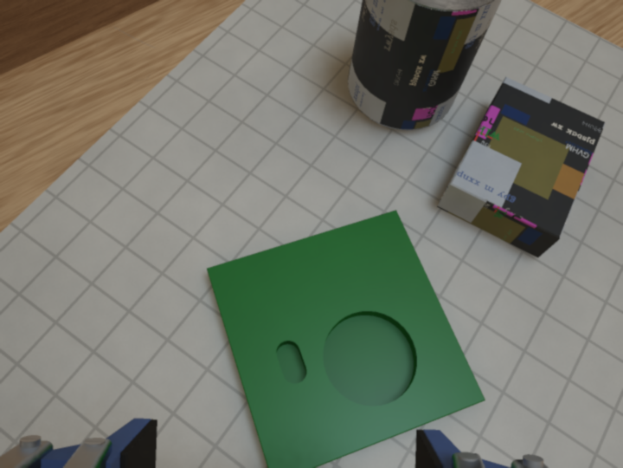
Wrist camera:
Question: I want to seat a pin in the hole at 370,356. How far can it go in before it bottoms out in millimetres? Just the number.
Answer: 9

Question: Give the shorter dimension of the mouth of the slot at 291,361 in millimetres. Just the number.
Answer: 13

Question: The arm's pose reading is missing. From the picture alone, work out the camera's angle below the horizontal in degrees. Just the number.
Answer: 65

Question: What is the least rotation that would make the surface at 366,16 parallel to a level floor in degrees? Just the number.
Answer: 90

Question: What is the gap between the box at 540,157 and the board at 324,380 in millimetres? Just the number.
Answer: 29

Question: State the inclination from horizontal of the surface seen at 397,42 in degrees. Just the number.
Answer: 90

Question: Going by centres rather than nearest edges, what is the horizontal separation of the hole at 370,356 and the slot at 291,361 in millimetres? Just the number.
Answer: 42

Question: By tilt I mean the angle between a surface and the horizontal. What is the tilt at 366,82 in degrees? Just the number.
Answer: 90

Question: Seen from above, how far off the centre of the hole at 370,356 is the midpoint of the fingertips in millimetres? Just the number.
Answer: 72

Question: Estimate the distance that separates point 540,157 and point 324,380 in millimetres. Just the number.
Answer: 184

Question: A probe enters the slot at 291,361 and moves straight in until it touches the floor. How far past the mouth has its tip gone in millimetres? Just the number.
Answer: 8

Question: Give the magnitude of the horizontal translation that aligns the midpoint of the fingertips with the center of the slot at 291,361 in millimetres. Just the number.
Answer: 51

